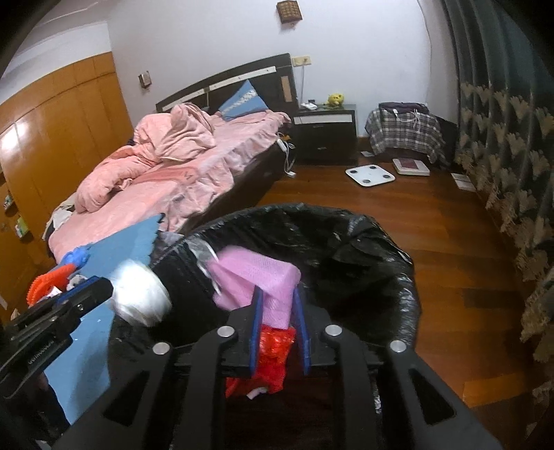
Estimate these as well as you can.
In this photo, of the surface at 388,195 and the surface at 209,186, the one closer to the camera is the surface at 209,186.
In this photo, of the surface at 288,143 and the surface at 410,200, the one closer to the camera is the surface at 410,200.
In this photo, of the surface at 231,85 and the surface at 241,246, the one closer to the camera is the surface at 241,246.
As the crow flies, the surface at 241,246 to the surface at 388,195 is 1164 mm.
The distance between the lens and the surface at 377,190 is 1246 mm.
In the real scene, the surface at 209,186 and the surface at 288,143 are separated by 878 mm, point to point.
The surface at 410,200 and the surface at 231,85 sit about 1943 mm from each other.
